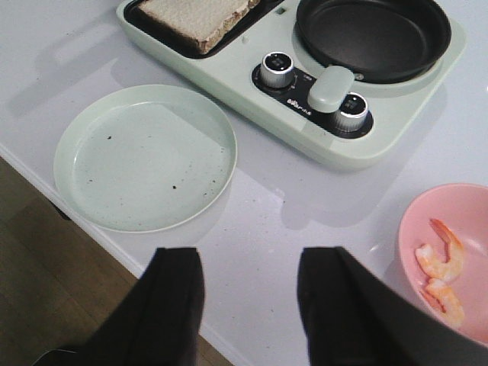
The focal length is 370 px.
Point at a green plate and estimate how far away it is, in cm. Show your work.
Location: (145, 155)
Edges: (54, 158), (235, 158)
Size in the image = 235 - 54 = 181 px
Actual size: about 18.3 cm
Depth = focal length * actual size / size in the image = 370 * 18.3 / 181 = 37.4 cm
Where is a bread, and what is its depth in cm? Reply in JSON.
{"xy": [200, 14], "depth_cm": 41.6}
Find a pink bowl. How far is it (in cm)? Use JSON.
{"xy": [457, 206], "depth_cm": 33.8}
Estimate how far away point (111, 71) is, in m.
0.479
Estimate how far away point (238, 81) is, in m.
0.389
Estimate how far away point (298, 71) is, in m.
0.394
